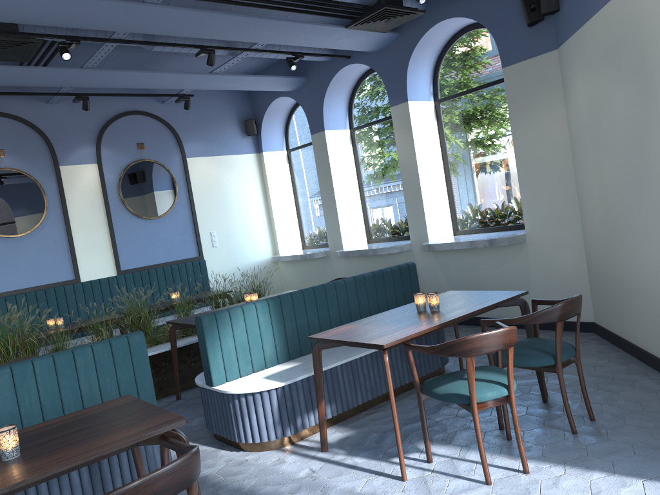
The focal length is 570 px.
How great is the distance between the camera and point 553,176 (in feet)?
18.1

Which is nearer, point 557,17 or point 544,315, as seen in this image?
point 544,315

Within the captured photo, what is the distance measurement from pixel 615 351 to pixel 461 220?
8.80 feet

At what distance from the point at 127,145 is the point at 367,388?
542cm

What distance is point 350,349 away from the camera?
4424mm

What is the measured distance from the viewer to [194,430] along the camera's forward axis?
4470 millimetres

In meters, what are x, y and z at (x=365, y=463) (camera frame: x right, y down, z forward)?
(0.21, 1.29, 3.42)

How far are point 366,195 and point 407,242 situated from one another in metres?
1.28

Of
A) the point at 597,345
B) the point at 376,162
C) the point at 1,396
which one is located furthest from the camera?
the point at 376,162

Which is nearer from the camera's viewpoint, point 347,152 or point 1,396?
point 1,396

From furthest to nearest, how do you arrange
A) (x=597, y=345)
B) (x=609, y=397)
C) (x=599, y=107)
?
(x=597, y=345) > (x=599, y=107) > (x=609, y=397)

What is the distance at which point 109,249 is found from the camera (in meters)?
7.73

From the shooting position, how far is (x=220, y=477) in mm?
3547

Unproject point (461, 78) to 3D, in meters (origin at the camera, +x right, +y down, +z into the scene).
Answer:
(1.54, -1.98, 6.73)

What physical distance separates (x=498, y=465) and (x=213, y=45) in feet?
17.4

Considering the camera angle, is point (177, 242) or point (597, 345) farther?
point (177, 242)

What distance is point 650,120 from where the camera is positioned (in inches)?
147

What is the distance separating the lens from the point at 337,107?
26.6ft

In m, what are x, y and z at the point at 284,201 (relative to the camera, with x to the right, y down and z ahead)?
(-0.75, -0.76, 9.46)

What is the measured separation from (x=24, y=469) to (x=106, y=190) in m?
6.17

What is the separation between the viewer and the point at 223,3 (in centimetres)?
578

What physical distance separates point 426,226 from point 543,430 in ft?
11.9

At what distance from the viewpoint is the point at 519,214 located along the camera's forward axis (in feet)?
21.0
